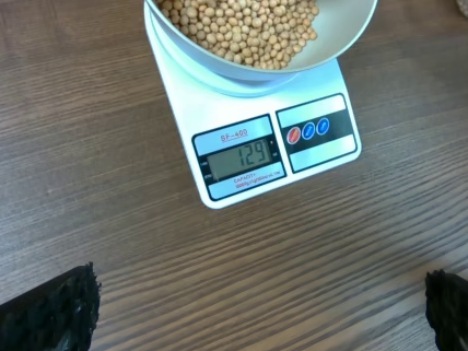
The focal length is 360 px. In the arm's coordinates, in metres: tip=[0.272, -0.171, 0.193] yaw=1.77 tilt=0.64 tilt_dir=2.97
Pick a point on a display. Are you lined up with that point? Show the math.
Display: pixel (246, 156)
Going straight down, the gripper lands at: (205, 235)
Gap right in the image ≈ 0.031 m
Gap up in the image ≈ 0.065 m
Image right, in the arm's axes = (cos(yaw), sin(yaw)) = (cos(1.77), sin(1.77)) = (-0.198, 0.980)
Image up, in the arm's axes = (-sin(yaw), cos(yaw)) = (-0.980, -0.198)
Move = gap right × image right + gap up × image up = 0.031 × (-0.198, 0.980) + 0.065 × (-0.980, -0.198) = (-0.070, 0.018) m
Goal = tip + move = (0.272, -0.171) + (-0.070, 0.018) = (0.202, -0.153) m
Length of the move = √((-0.070)² + 0.018²) = 0.072 m
Lined up (within 0.02 m)? 0.072 ≥ 0.02, so no
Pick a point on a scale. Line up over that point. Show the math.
Scale: pixel (268, 130)
Going straight down, the gripper lands at: (205, 235)
Gap right in the image ≈ 0.047 m
Gap up in the image ≈ 0.087 m
Image right, in the arm's axes = (cos(yaw), sin(yaw)) = (cos(1.77), sin(1.77)) = (-0.198, 0.980)
Image up, in the arm's axes = (-sin(yaw), cos(yaw)) = (-0.980, -0.198)
Move = gap right × image right + gap up × image up = 0.047 × (-0.198, 0.980) + 0.087 × (-0.980, -0.198) = (-0.095, 0.029) m
Goal = tip + move = (0.272, -0.171) + (-0.095, 0.029) = (0.177, -0.142) m
Length of the move = √((-0.095)² + 0.029²) = 0.099 m
Lined up before moving (within 0.02 m)? 0.099 ≥ 0.02, so no
